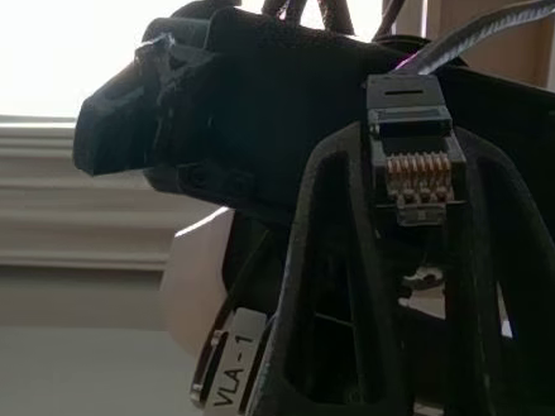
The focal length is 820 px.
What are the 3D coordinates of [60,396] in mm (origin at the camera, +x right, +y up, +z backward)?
(-880, -765, -3437)

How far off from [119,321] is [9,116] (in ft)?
3.431

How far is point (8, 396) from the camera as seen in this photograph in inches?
135.49

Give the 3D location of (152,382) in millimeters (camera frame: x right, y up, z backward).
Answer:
(-510, -717, -3450)

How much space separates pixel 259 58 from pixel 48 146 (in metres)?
3.370

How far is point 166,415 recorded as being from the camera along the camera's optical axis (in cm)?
330.6

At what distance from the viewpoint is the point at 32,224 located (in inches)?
143.52

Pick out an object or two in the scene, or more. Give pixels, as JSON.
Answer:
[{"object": "plug", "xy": [417, 162]}]

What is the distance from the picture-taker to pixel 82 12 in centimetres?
328.6

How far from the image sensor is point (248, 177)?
0.212 m

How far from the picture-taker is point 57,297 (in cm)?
379.5

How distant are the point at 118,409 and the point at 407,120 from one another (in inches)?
134.39

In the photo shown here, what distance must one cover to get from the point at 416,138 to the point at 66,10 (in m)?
3.379

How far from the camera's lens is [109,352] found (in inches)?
145.42

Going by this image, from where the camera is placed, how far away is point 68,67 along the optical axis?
134.04 inches
